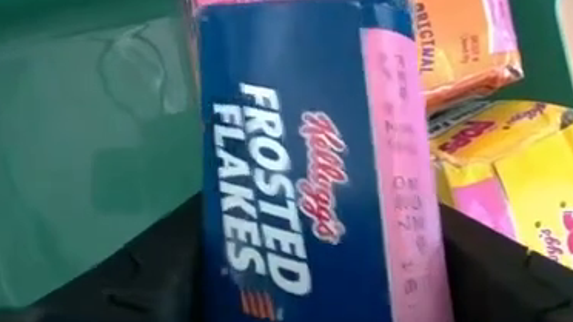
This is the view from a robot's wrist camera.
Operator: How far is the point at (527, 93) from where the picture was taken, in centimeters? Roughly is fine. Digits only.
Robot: 20
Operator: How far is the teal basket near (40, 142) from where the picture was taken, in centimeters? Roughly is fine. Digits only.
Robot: 23
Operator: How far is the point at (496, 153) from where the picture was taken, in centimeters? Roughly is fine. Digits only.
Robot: 13
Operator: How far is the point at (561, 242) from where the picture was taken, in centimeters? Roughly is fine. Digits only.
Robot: 14
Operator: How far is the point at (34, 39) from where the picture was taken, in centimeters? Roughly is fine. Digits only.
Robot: 22
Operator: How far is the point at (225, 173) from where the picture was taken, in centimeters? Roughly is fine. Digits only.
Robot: 8
